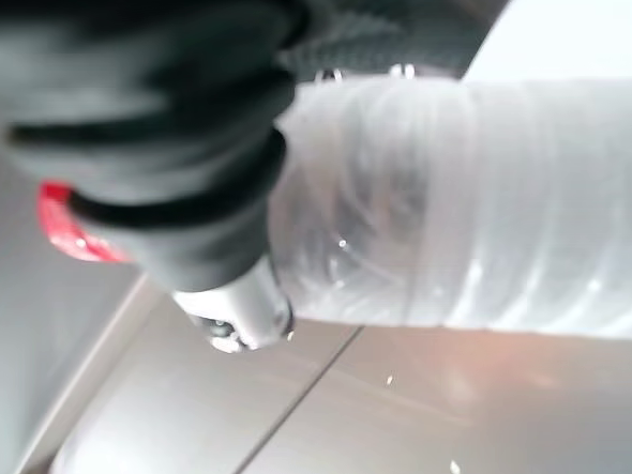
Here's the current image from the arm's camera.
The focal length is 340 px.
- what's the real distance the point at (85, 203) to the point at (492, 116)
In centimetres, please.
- I'd say 10.0 centimetres.
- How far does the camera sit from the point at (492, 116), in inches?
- Close to 3.8 inches.
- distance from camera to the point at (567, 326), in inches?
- The depth is 4.1 inches.
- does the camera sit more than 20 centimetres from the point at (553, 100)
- no
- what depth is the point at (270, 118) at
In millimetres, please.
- 61 millimetres, roughly.
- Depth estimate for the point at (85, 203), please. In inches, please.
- Its depth is about 2.5 inches.
